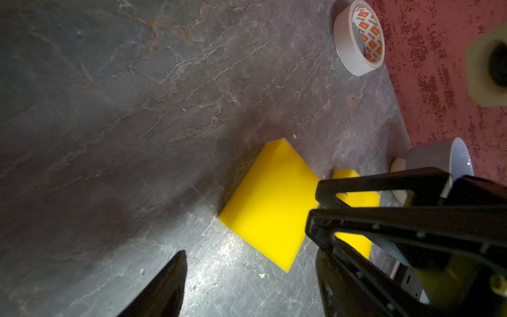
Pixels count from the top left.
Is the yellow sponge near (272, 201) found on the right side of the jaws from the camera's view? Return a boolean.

true

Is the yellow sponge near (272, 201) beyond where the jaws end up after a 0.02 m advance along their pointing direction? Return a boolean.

true

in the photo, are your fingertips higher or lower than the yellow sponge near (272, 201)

lower

